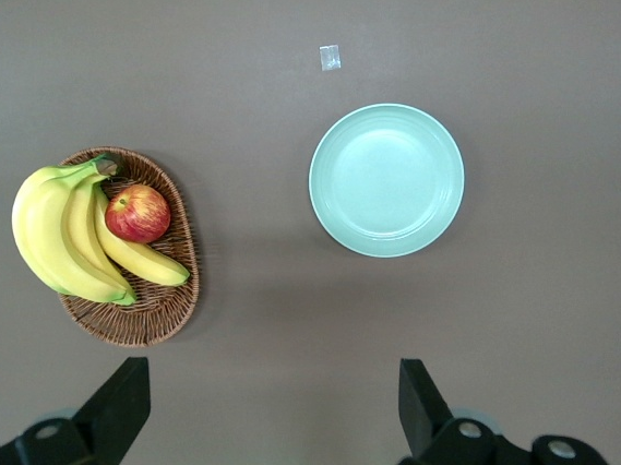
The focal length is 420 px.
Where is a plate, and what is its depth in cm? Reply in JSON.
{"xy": [387, 167], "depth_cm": 55.7}
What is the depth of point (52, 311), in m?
0.623
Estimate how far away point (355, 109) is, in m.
0.551
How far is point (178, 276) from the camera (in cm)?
56.3
